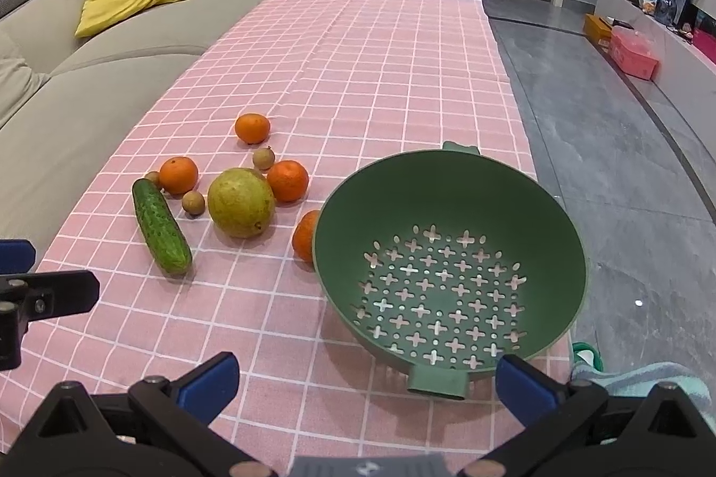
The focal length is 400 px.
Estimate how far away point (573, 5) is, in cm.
220.3
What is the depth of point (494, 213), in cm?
34.6
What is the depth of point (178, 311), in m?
0.330
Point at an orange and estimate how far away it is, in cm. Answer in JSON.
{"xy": [287, 178], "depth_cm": 38.8}
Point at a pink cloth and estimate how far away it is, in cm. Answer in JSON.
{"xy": [355, 77], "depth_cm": 57.8}
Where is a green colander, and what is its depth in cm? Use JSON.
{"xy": [450, 262], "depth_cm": 35.8}
